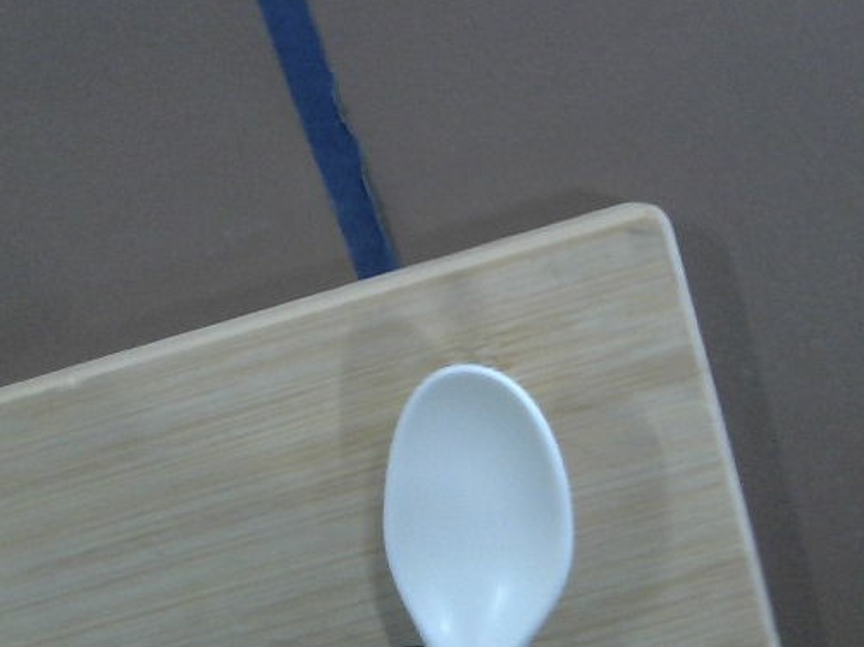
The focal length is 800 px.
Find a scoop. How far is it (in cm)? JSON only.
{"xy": [475, 501], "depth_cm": 14.2}
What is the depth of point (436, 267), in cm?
15.4
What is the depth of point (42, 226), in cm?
17.1
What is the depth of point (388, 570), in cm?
15.9
